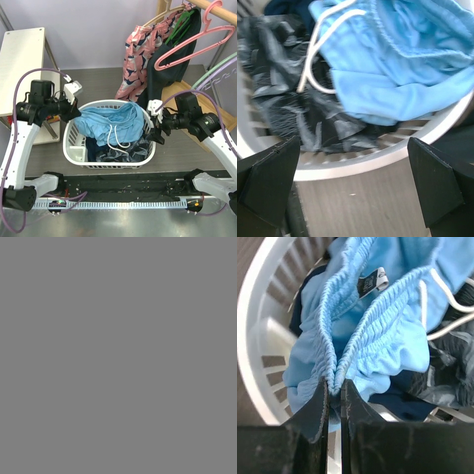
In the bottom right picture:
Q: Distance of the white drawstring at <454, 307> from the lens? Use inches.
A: 13.1 in
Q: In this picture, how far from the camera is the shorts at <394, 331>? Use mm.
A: 198 mm
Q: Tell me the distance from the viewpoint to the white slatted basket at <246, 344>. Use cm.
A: 24.5 cm
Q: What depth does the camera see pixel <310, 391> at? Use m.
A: 0.157 m
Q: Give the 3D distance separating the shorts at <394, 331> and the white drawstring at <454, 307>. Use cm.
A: 17.4 cm
